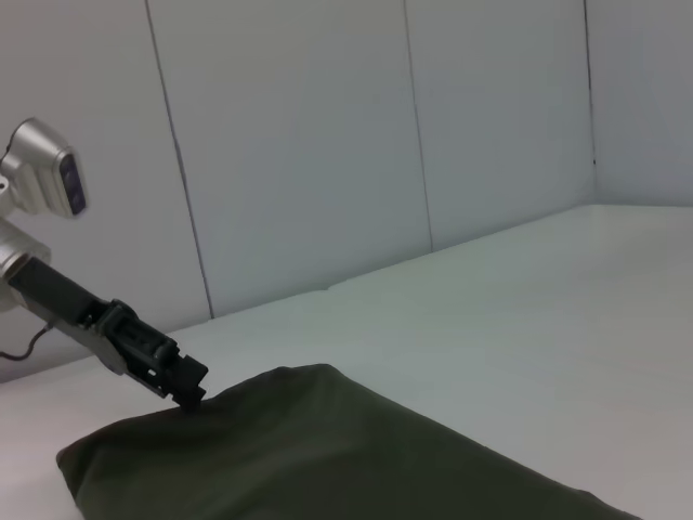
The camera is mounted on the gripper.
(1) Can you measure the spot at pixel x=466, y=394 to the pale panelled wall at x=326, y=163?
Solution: 50.8 cm
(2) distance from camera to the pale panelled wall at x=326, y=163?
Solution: 95.1 cm
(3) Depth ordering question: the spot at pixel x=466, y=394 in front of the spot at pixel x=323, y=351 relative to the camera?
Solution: Yes
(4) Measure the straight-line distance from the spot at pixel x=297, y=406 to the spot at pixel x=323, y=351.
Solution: 16.5 cm
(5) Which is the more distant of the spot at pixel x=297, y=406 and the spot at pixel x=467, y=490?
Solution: The spot at pixel x=297, y=406
